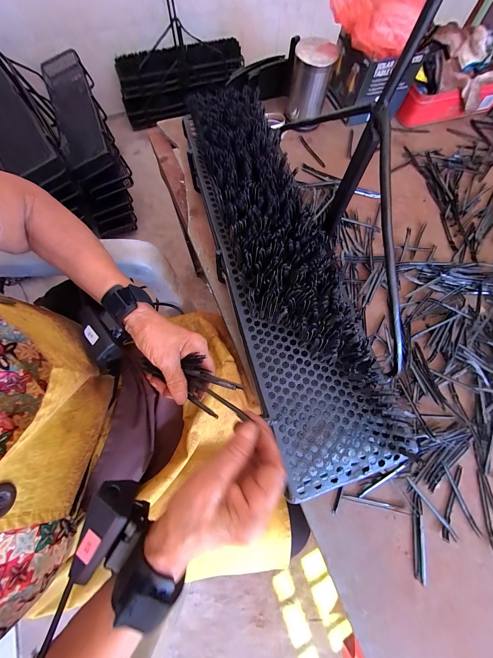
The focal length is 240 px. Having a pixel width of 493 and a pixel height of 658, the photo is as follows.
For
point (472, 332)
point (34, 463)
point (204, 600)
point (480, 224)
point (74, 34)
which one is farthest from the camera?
point (74, 34)

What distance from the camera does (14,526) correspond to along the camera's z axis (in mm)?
188

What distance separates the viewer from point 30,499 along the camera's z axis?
20.3cm

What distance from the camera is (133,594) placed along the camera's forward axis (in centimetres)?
15.0

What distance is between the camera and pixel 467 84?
49.1cm

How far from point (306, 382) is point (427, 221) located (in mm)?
439

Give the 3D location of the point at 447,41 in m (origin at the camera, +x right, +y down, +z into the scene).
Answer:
(0.418, -0.598, 0.492)

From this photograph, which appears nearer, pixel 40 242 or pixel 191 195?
pixel 40 242

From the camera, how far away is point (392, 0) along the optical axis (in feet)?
1.37

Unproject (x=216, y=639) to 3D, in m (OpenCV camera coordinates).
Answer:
(-0.086, 0.889, 0.678)

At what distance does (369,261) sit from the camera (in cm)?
41.8

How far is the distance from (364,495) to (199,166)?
545 millimetres

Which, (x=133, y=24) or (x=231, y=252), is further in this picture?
(x=133, y=24)

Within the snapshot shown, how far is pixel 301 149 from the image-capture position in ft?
1.68

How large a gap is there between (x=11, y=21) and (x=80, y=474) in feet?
5.19

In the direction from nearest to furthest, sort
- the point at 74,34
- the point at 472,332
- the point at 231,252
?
the point at 231,252, the point at 472,332, the point at 74,34

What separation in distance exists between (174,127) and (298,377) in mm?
571

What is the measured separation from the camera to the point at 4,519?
0.18 metres

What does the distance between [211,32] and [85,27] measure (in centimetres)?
51.7

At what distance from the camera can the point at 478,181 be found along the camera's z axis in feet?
1.61

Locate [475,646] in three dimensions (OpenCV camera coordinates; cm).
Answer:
(27.1, 37.5, 28.0)

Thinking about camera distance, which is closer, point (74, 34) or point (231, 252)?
point (231, 252)

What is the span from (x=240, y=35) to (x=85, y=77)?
0.76 metres
